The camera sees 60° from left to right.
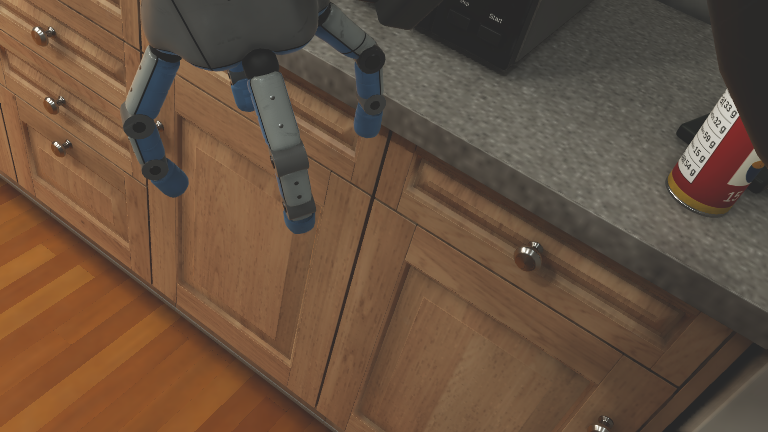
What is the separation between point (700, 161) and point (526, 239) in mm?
208

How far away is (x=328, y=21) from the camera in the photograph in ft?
1.053

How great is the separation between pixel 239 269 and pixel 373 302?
299 millimetres

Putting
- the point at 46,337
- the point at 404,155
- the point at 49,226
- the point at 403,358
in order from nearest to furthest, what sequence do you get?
the point at 404,155
the point at 403,358
the point at 46,337
the point at 49,226

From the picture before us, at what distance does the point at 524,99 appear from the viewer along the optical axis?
806mm

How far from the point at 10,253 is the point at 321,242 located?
0.975 m

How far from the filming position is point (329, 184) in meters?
0.939

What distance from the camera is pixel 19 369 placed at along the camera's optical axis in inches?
54.45

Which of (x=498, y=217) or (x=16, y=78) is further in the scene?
(x=16, y=78)

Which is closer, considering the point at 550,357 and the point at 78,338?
the point at 550,357

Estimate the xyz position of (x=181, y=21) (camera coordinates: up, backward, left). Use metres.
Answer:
(0.080, -0.273, 0.083)

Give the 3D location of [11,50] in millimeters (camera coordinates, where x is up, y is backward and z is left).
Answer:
(311, -1248, 700)

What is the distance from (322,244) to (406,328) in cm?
18.1

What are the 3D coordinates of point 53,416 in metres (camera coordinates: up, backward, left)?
(-0.401, -1.329, 0.661)

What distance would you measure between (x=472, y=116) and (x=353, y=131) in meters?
0.182

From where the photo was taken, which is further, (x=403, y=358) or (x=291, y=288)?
(x=291, y=288)

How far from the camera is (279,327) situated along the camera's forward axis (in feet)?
3.993

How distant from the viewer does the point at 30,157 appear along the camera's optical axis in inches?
56.77

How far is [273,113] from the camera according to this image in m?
0.289

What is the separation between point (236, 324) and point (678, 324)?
2.758 ft

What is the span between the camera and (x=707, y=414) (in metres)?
0.735

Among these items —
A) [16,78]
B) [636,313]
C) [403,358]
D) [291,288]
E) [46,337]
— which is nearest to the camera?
[636,313]

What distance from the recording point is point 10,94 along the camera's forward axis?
1339 mm
